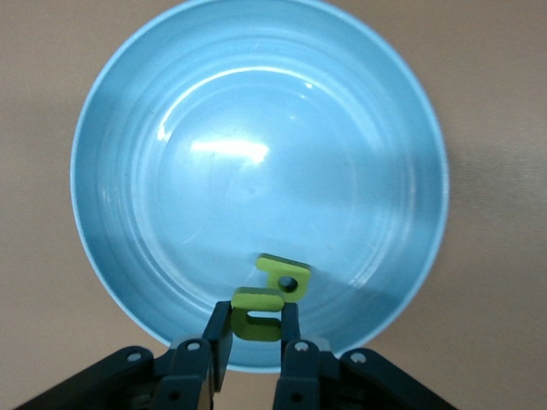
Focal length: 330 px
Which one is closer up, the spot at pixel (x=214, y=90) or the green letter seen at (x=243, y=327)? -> the green letter seen at (x=243, y=327)
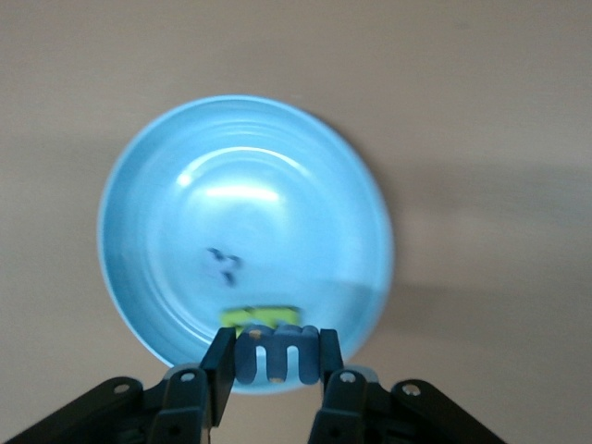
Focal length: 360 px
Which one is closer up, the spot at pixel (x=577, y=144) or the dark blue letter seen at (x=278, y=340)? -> the dark blue letter seen at (x=278, y=340)
